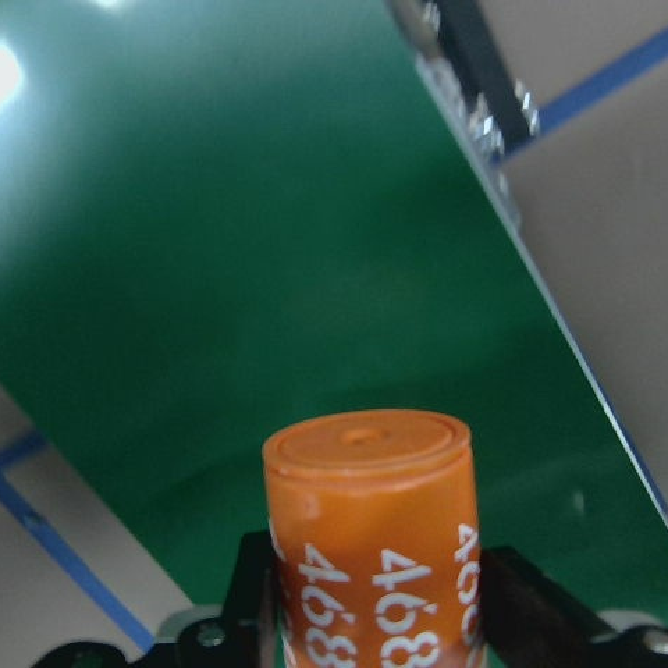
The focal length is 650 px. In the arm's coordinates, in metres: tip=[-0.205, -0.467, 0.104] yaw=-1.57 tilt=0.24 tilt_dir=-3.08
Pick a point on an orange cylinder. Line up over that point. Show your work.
Orange cylinder: at (370, 487)
Going straight down, the gripper lands at: (367, 473)
Error right in the image ≈ -0.004 m
Error up in the image ≈ 0.041 m (measured in the arm's xy plane; from this camera angle, the point appears below the landing spot)
Image right, in the arm's axes = (cos(yaw), sin(yaw)) = (cos(-1.57), sin(-1.57)) = (0.001, -1.000)
Image up, in the arm's axes = (-sin(yaw), cos(yaw)) = (1.000, 0.001)
Move = error right × image right + error up × image up = -0.004 × (0.001, -1.000) + 0.041 × (1.000, 0.001) = (0.041, 0.004) m
New position = tip + move = (-0.205, -0.467) + (0.041, 0.004) = (-0.164, -0.463) m
Distance to move = √(0.041² + 0.004²) = 0.041 m
Lined up before moving (within 0.02 m)? 0.041 ≥ 0.02, so no
